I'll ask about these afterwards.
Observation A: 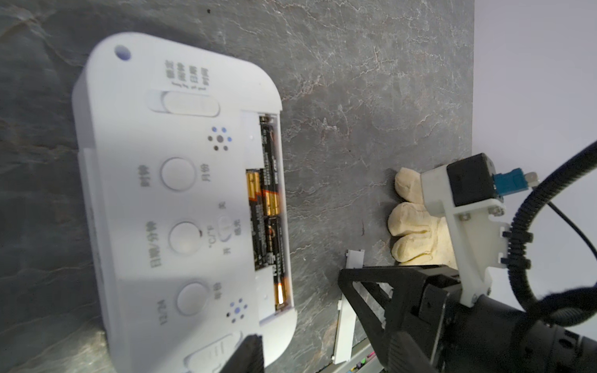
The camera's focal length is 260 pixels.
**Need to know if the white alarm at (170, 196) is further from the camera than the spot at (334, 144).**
No.

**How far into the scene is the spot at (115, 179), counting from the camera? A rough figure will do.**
~90 mm.

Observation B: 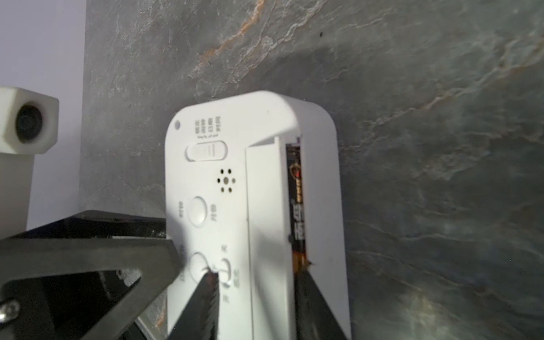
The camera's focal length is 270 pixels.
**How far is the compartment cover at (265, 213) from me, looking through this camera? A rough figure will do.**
~105 mm.

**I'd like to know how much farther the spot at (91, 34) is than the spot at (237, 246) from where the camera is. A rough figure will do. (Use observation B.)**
~335 mm.

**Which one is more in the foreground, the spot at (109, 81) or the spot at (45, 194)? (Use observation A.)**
The spot at (109, 81).

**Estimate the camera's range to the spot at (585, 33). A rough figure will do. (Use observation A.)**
~441 mm.

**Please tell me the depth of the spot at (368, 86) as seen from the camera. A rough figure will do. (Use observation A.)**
~266 mm.

